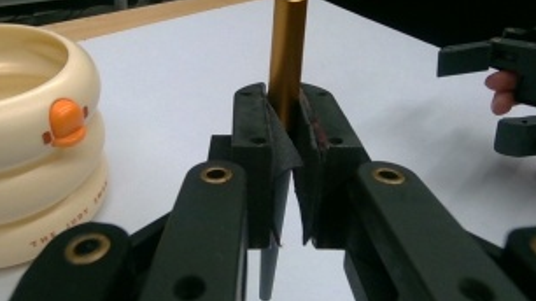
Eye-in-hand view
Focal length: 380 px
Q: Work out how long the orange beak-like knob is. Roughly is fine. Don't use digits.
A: Twenty-one millimetres.
